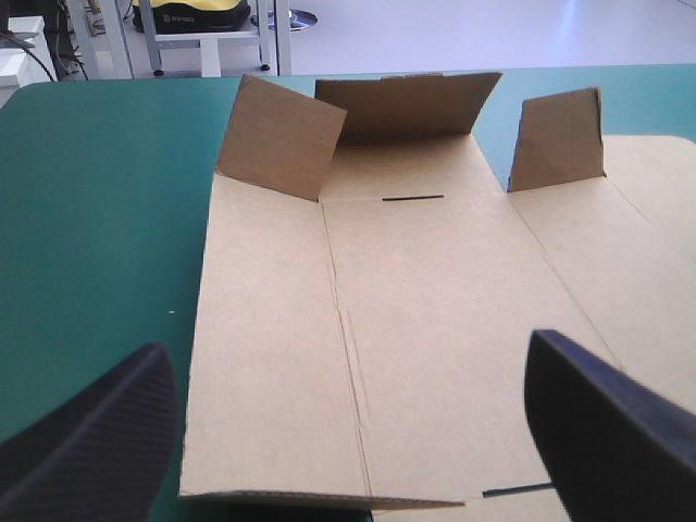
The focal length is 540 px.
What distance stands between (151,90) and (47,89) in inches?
5.15

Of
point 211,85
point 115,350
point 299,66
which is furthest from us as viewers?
point 299,66

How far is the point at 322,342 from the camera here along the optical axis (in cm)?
36.1

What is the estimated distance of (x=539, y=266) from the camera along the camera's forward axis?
43.9 cm

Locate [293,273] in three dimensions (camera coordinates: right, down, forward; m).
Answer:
(-0.038, 0.030, 0.403)

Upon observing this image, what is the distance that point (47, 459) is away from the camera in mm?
74

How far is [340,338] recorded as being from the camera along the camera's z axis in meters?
0.37

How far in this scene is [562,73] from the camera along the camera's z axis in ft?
2.55

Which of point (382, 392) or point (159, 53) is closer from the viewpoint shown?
point (382, 392)

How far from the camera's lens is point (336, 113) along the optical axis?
1.561ft

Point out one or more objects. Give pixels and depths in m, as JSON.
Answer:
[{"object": "box", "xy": [413, 250], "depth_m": 0.452}]

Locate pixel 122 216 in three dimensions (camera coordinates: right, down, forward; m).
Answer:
(-0.196, -0.015, 0.479)

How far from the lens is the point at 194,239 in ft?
1.50

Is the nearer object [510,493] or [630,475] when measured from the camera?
[630,475]

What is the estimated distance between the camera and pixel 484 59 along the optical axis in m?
2.56

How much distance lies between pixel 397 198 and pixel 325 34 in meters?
2.50

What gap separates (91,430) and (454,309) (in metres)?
0.34

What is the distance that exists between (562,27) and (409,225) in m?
2.90
